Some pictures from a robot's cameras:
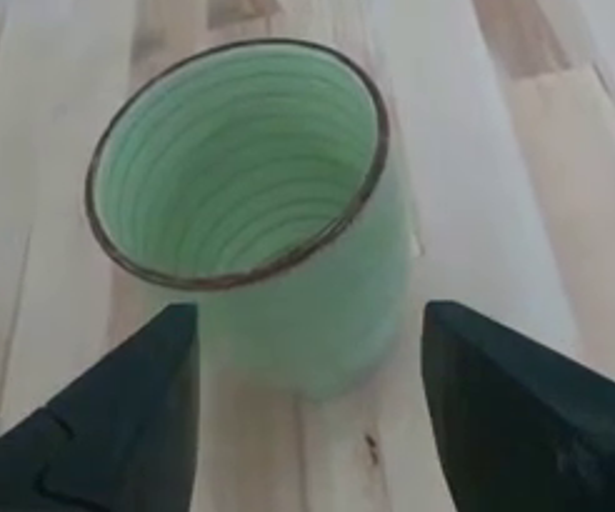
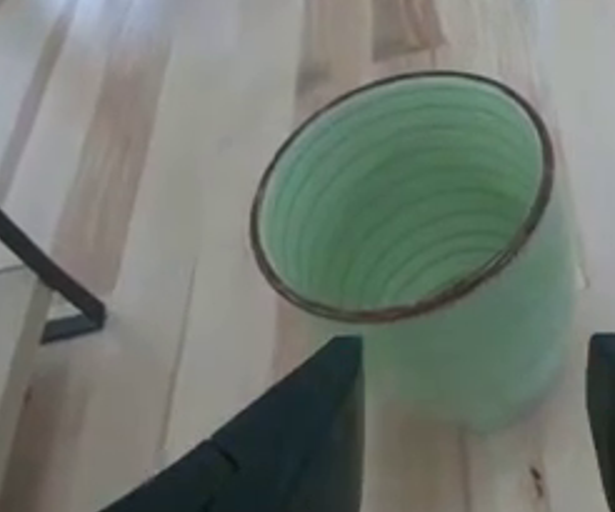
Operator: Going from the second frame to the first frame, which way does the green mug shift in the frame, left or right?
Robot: Left
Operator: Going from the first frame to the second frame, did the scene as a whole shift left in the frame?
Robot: No
